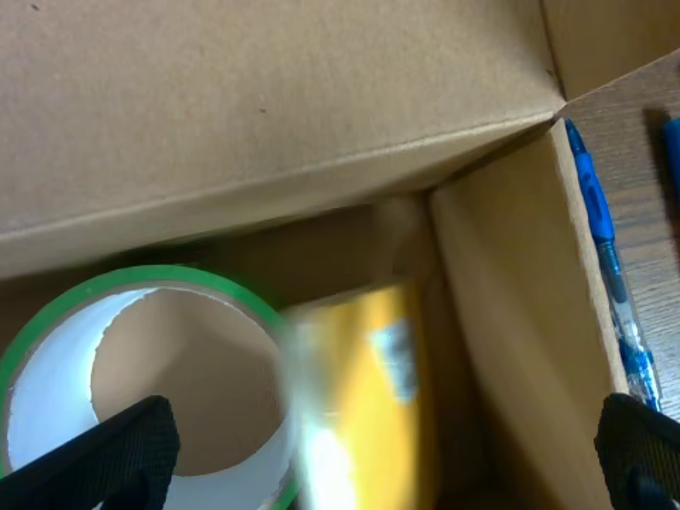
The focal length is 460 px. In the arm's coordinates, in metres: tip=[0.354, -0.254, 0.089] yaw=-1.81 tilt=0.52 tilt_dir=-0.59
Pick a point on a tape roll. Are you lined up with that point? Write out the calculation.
Tape roll: at (47, 360)
Spot straight below the gripper: (362, 374)
Error right in the image: about -0.091 m
Error up in the image: about 0.003 m
Image right, in the arm's axes = (cos(yaw), sin(yaw)) = (cos(-1.81), sin(-1.81)) = (-0.237, -0.972)
Image up, in the arm's axes = (-sin(yaw), cos(yaw)) = (0.972, -0.237)
Move = error right * image right + error up * image up = -0.091 * (-0.237, -0.972) + 0.003 * (0.972, -0.237) = (0.024, 0.088) m
New position = tip + move = (0.354, -0.254) + (0.024, 0.088) = (0.378, -0.166) m
Length of the move = sqrt(0.024^2 + 0.088^2) = 0.091 m
Lined up (within 0.02 m)? 0.091 >= 0.02, so no
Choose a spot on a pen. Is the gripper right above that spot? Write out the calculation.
Pen: at (633, 347)
Spot straight below the gripper: (362, 374)
Error right in the image: about 0.135 m
Error up in the image: about -0.005 m (measured in the arm's xy plane; from this camera angle, the point appears above the landing spot)
Image right, in the arm's axes = (cos(yaw), sin(yaw)) = (cos(-1.81), sin(-1.81)) = (-0.237, -0.972)
Image up, in the arm's axes = (-sin(yaw), cos(yaw)) = (0.972, -0.237)
Move = error right * image right + error up * image up = 0.135 * (-0.237, -0.972) + (-0.005) * (0.972, -0.237) = (-0.037, -0.130) m
New position = tip + move = (0.354, -0.254) + (-0.037, -0.130) = (0.317, -0.384) m
Length of the move = sqrt((-0.037)^2 + (-0.130)^2) = 0.135 m
Lined up (within 0.02 m)? 0.135 >= 0.02, so no
